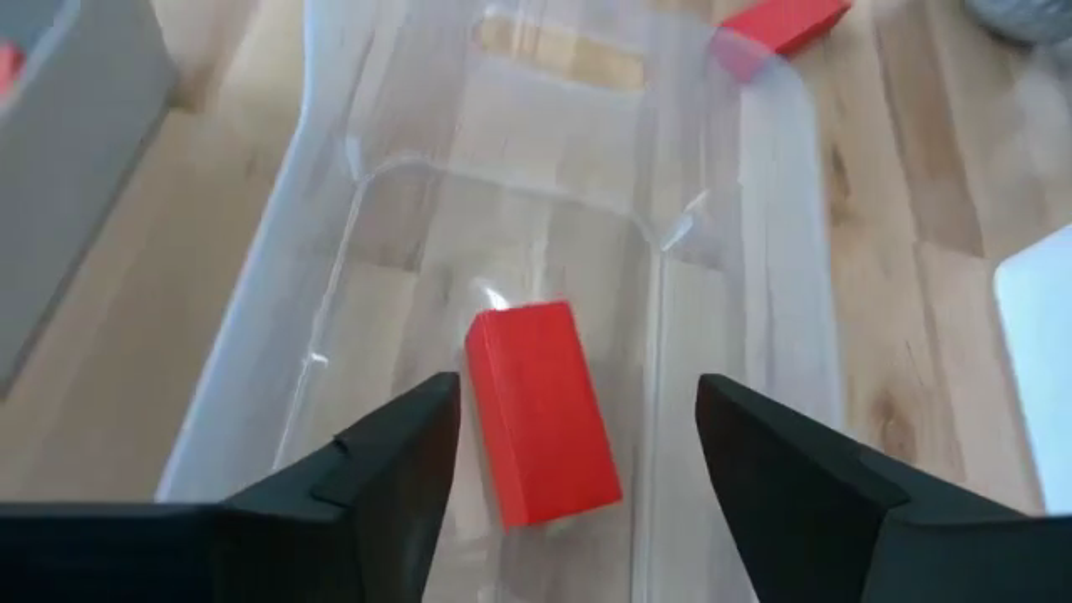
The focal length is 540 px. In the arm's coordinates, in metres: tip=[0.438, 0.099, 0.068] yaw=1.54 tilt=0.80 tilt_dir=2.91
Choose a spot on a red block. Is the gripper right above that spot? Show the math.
Red block: pixel (540, 438)
Where the gripper would land: (542, 444)
Gap right in the picture: about 0.000 m
Gap up in the picture: about 0.002 m
Picture right, in the arm's axes = (cos(yaw), sin(yaw)) = (cos(1.54), sin(1.54)) = (0.031, 1.000)
Picture up, in the arm's axes = (-sin(yaw), cos(yaw)) = (-1.000, 0.031)
Move = gap right * picture right + gap up * picture up = 0.000 * (0.031, 1.000) + 0.002 * (-1.000, 0.031) = (-0.002, 0.000) m
New position = tip + move = (0.438, 0.099) + (-0.002, 0.000) = (0.436, 0.099) m
Distance to move = sqrt((-0.002)^2 + 0.000^2) = 0.002 m
Lined up (within 0.02 m)? 0.002 < 0.02, so yes
